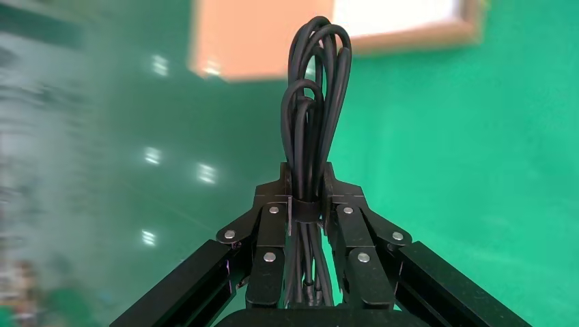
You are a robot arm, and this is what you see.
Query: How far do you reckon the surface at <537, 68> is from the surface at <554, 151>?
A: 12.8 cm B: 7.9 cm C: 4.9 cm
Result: B
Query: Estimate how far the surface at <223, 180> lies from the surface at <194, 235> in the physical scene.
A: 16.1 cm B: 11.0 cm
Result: A
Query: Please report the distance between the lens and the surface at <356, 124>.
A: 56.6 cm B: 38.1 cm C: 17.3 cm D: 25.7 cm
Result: B
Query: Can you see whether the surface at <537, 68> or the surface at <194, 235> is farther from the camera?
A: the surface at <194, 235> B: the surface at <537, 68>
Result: A
